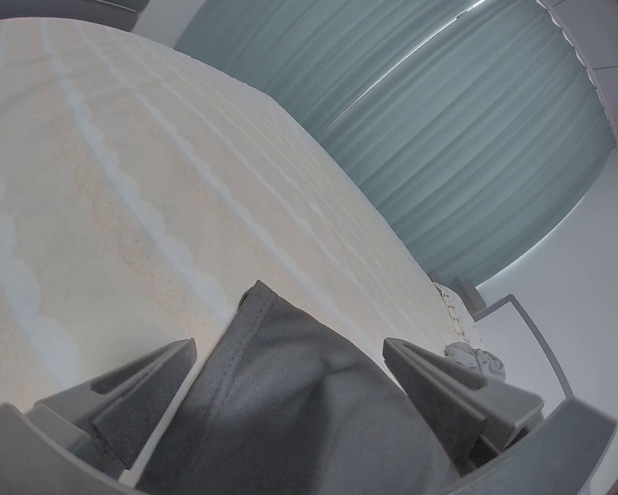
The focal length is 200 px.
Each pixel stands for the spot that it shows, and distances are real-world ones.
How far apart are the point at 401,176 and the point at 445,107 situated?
55.3 cm

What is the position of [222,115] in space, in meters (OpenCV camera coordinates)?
(-0.135, -0.215, 0.275)

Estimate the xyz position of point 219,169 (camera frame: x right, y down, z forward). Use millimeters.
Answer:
(-87, -76, 180)

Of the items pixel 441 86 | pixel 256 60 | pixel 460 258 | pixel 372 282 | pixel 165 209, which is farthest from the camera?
pixel 460 258

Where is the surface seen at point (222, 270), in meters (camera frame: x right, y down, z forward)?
(-0.054, 0.014, 0.120)

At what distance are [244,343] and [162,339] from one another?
0.041 m

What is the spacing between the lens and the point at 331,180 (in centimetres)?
57.9

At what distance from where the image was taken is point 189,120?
190 millimetres

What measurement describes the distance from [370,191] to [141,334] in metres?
1.455

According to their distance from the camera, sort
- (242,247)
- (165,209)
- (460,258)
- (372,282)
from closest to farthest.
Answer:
(165,209)
(242,247)
(372,282)
(460,258)

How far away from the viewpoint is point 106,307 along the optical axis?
0.194 ft

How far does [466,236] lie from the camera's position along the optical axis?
1.339 meters

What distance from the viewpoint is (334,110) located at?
1.184 m

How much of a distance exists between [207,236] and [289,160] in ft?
0.981

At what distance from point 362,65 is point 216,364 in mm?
1580

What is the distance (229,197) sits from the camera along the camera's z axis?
0.168 m

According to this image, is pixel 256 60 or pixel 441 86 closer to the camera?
pixel 441 86

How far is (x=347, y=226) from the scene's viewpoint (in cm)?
40.0

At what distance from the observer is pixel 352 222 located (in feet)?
1.487

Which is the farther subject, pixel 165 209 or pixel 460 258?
pixel 460 258

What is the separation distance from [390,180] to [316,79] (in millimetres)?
837

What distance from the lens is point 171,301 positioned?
3.33 inches

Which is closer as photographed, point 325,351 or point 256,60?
point 325,351
